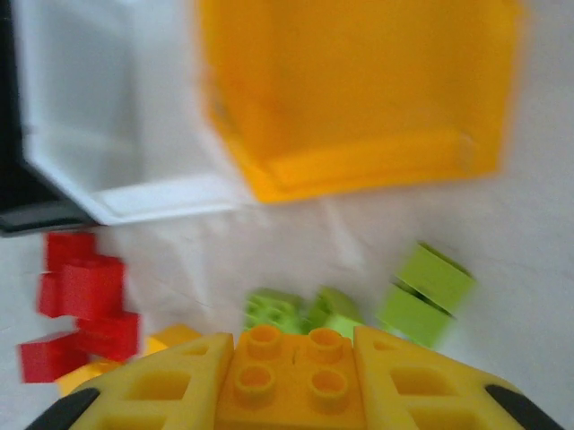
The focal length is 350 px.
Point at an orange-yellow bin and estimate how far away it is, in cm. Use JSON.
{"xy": [359, 90], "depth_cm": 20.4}
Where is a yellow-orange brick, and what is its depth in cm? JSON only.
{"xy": [289, 384], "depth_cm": 7.3}
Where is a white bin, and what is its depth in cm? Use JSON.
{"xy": [117, 124], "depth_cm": 25.2}
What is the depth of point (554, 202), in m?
0.174
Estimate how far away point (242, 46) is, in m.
0.178
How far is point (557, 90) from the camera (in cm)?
17.3
